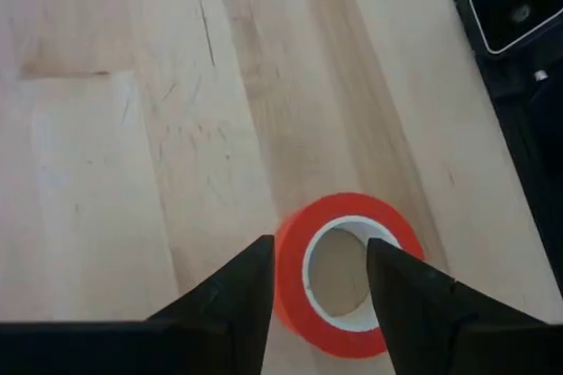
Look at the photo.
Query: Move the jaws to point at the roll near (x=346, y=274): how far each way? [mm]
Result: 14 mm to the right and 31 mm down, roughly.
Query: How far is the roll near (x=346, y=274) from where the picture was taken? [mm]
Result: Maybe 152 mm.
